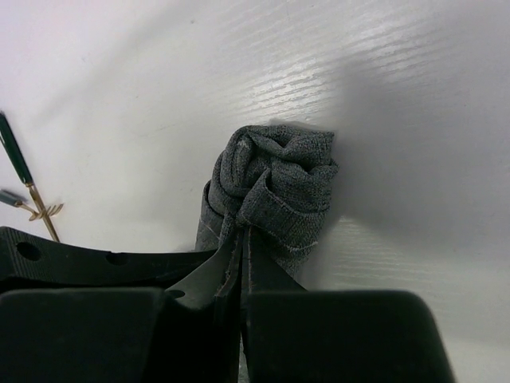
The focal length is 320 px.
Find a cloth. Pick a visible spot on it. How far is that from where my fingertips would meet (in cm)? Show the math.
Where the fingertips would meet: pixel (245, 234), depth ≈ 14.9 cm
Cloth: pixel (269, 183), depth ≈ 13.5 cm
Forward = object depth − fingertip depth = 13.5 − 14.9 = -1.4 cm
Right of the fingertips ≈ 1.1 cm
Down from the fingertips ≈ -2.3 cm
Distance = √(forward² + right² + down²) = √((-1.4)² + 1.1² + (-2.3)²) = 2.9 cm
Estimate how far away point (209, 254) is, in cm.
15.0
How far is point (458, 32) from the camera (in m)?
0.098
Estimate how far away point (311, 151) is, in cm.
12.9
